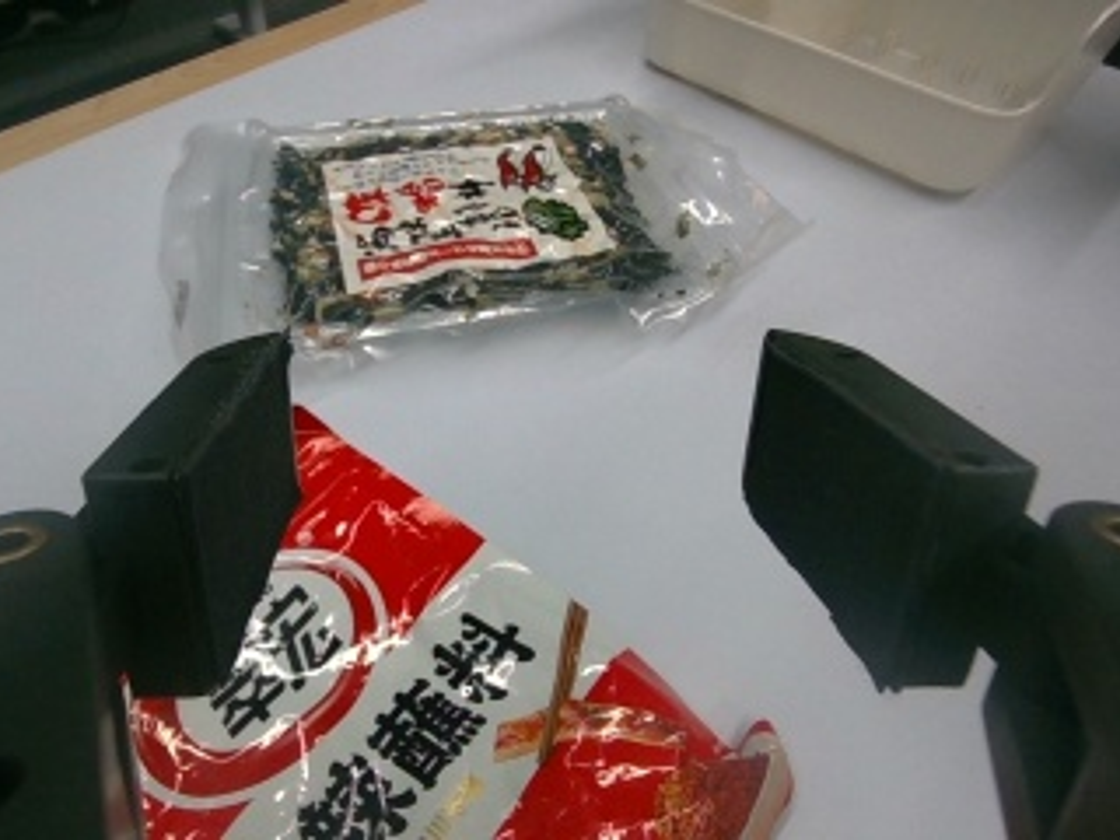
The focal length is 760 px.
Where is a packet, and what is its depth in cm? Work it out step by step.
Position in the image: (369, 229)
Opposite edges: (164, 245), (779, 204)
Size in pixels = √((779 - 164)² + (245 - 204)²) = 616 px
Actual size ≈ 27.6 cm
Depth = focal length · actual size / size in pixels = 760 · 27.6 / 616 = 34.1 cm
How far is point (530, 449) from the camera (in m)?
0.29
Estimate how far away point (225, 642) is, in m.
0.08
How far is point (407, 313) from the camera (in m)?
0.31
